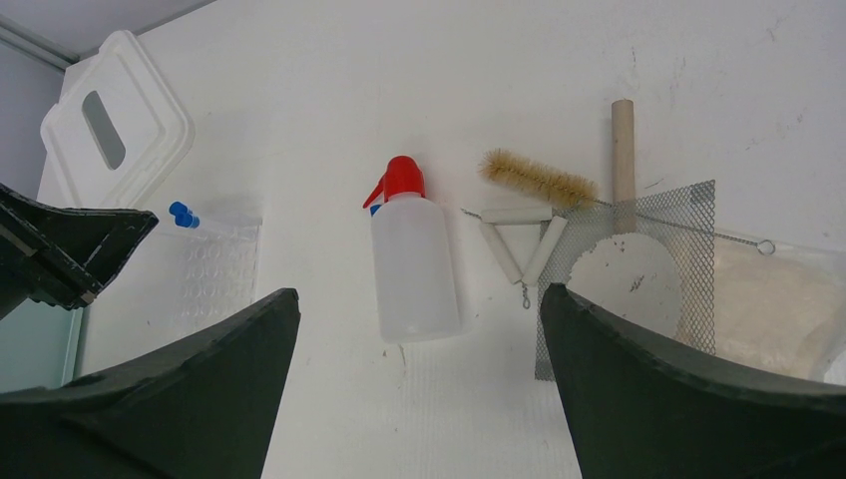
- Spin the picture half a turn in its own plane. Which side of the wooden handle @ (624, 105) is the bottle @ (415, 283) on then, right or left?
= right
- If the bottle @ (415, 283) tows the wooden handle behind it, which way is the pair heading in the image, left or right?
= left
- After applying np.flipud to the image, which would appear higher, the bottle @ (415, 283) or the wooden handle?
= the bottle
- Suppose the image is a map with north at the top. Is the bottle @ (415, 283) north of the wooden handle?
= no
